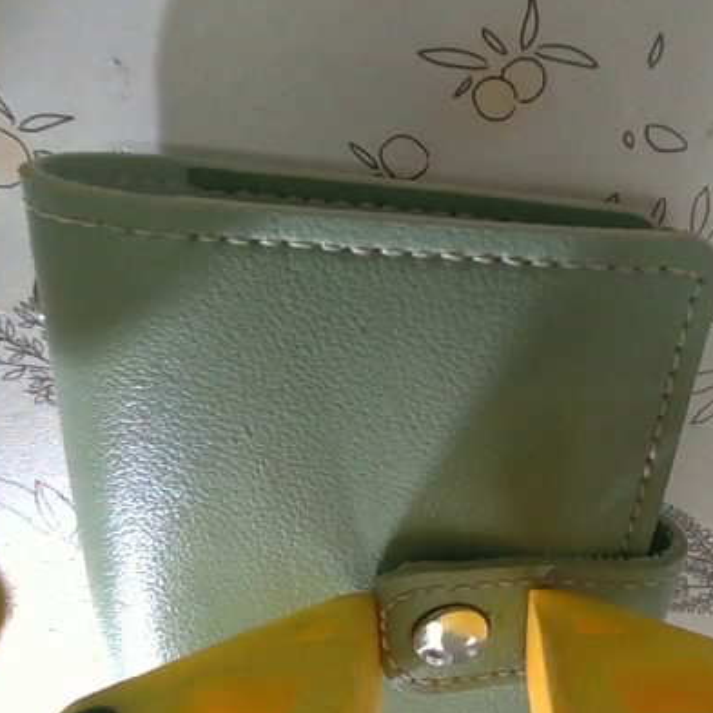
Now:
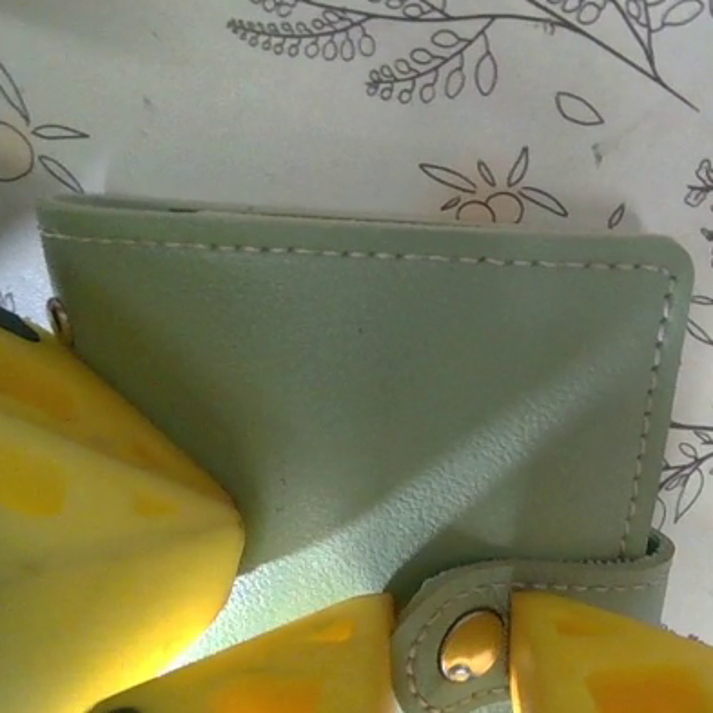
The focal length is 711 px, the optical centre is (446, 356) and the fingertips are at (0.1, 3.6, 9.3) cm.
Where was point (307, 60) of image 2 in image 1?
out of view
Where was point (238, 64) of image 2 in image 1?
out of view
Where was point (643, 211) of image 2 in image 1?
[686, 36]
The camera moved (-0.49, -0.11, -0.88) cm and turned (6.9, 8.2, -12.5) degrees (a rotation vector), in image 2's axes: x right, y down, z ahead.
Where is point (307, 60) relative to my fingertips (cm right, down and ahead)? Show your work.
Same point in image 1: out of view, so can't triangulate
Depth: about 8.9 cm
Right of the camera = (x - centre x) * depth / focal length = (307 - 446) * 8.9 / 711 = -1.7 cm
Down from the camera = (y - centre y) * depth / focal length = (60 - 356) * 8.9 / 711 = -3.7 cm
Offset = (right, down, depth) - fingertips = (-1.7, -3.7, 8.9) - (0.1, 3.6, 9.3) = (-1.8, -7.3, -0.4) cm
Between the fingers? no
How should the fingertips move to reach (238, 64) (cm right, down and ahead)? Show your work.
Same point in image 1: out of view, so can't triangulate
Depth: about 8.9 cm
Right of the camera = (x - centre x) * depth / focal length = (238 - 446) * 8.9 / 711 = -2.6 cm
Down from the camera = (y - centre y) * depth / focal length = (64 - 356) * 8.9 / 711 = -3.7 cm
Offset = (right, down, depth) - fingertips = (-2.6, -3.7, 8.9) - (0.1, 3.6, 9.3) = (-2.7, -7.3, -0.4) cm
Between the fingers? no
